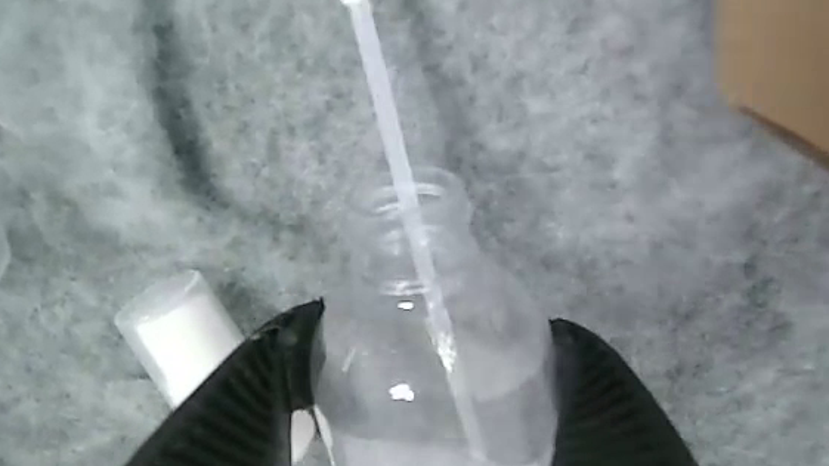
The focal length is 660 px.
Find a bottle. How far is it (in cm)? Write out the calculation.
Position in the image: (393, 420)
Edges: (314, 374), (551, 374)
Apparent size = 551 - 314 = 237 px
Real size ~ 4.3 cm
Depth = focal length * real size / apparent size = 660 * 4.3 / 237 = 12.0 cm
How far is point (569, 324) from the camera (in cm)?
13.0
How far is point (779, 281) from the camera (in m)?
0.137
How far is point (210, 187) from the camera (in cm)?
12.4
